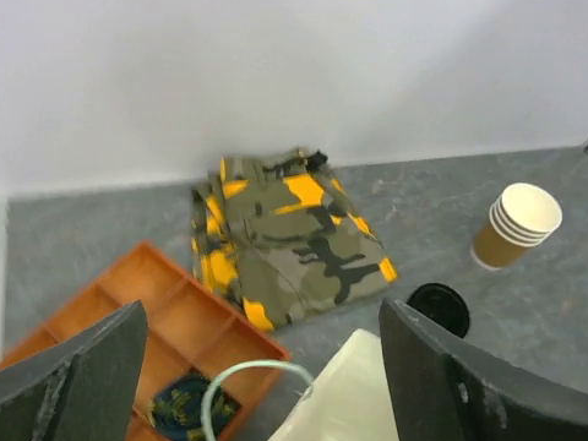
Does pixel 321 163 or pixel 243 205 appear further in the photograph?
pixel 321 163

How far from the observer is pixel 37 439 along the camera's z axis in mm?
74

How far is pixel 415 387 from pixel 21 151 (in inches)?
28.56

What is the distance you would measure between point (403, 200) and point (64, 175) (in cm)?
56.8

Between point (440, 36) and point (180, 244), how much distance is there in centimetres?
49.7

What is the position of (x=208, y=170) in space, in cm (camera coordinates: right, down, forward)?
(-14.5, -8.3, 81.4)

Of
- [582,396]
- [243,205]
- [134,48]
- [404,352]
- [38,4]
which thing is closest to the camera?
[582,396]

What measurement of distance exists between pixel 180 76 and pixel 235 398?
0.433 metres

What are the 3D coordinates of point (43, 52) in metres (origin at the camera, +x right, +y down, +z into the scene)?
(-0.307, -0.206, 0.580)

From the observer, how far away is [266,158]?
2.645 ft

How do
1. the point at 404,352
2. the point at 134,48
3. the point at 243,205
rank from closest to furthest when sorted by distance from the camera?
the point at 404,352 < the point at 134,48 < the point at 243,205

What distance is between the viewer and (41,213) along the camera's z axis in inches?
28.21

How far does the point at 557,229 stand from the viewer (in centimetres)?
88.5

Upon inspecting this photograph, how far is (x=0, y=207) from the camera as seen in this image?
711 millimetres

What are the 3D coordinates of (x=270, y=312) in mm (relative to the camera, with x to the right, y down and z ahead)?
(-33, 127, 650)

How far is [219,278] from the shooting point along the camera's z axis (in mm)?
671

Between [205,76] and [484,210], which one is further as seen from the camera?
[484,210]

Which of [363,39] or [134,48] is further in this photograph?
[363,39]

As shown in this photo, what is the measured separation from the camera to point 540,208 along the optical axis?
71.8cm

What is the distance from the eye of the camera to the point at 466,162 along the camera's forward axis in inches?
37.57

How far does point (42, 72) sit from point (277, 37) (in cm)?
30.9

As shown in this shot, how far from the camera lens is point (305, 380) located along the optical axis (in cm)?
62.3

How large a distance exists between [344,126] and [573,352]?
501 mm
